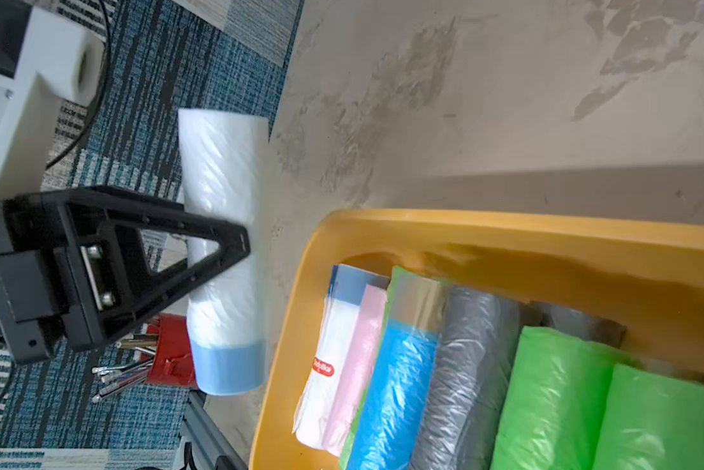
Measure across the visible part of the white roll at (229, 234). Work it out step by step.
Real span ≈ 14.4 cm
Endpoints: (224, 112), (237, 393)
Span in pixels = sqrt((237 - 224)^2 + (393 - 112)^2) = 281 px
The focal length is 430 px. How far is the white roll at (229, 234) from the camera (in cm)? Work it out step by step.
Distance from the camera = focal length * real span / span in pixels = 430 * 14.4 / 281 = 22.0 cm
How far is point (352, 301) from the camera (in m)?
0.366
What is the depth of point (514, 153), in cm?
31.6
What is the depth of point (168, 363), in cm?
56.2
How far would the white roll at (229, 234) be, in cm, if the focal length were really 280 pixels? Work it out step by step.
Distance from the camera = focal length * real span / span in pixels = 280 * 14.4 / 281 = 14.3 cm
